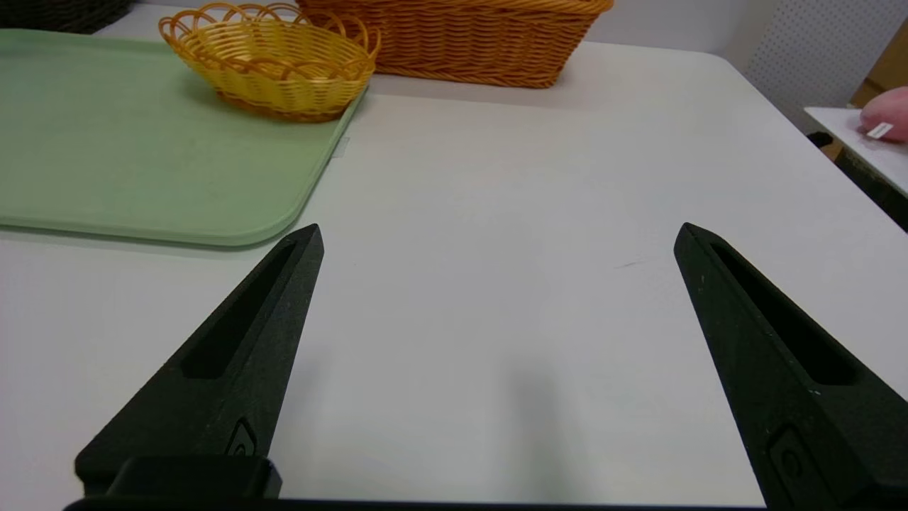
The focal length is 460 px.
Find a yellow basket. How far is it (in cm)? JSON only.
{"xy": [285, 66], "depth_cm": 37.3}
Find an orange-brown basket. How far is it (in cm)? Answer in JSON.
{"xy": [480, 41], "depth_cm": 40.9}
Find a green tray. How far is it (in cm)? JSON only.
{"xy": [137, 160], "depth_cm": 31.2}
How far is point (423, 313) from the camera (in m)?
0.232
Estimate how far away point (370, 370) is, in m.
0.206
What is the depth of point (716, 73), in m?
0.513
